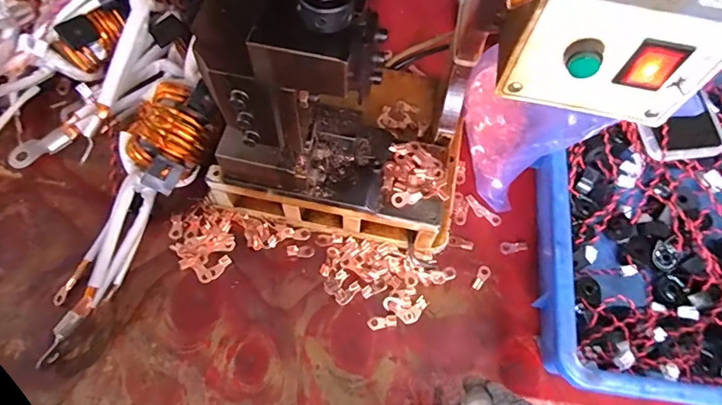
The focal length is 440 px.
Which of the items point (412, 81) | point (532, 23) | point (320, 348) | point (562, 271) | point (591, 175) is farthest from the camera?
point (412, 81)

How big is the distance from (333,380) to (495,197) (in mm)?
237

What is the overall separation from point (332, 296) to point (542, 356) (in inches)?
7.45

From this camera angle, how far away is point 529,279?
0.420 m

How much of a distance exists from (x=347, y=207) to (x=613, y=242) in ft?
0.873

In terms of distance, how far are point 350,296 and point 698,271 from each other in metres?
0.317

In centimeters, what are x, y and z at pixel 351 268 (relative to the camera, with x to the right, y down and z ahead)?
(-0.9, 6.1, 41.5)

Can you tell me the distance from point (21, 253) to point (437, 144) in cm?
40.0

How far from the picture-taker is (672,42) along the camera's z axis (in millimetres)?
215

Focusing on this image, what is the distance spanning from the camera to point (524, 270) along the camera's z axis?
42.5cm

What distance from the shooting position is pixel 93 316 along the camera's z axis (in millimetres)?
389

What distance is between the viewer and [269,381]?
1.215ft

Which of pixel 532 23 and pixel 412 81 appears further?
pixel 412 81

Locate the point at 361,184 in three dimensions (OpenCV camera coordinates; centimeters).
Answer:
(0.0, -1.5, 38.0)

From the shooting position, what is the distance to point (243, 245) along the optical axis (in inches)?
16.62

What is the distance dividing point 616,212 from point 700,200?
0.321 feet

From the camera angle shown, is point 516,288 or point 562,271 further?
point 516,288

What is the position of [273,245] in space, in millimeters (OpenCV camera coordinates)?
(-84, 41, 424)

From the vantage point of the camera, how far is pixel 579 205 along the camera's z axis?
44.7 centimetres

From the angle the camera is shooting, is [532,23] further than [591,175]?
No

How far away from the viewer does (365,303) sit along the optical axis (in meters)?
0.402

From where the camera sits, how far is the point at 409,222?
378 mm

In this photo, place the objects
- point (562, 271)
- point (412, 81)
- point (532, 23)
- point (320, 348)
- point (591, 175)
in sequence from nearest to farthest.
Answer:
point (532, 23)
point (562, 271)
point (320, 348)
point (591, 175)
point (412, 81)
